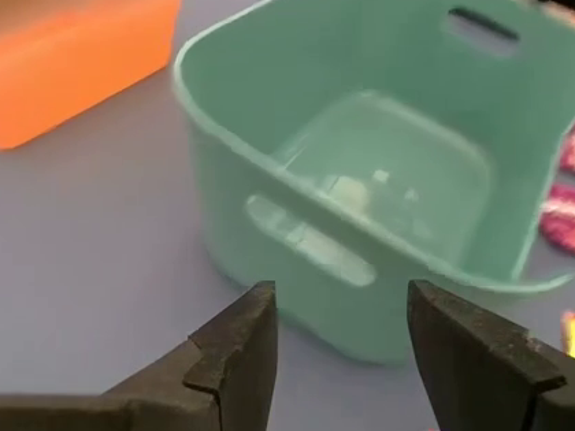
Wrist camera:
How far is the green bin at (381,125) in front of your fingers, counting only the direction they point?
About 29.5 cm.

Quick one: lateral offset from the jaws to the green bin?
5.8 cm right.

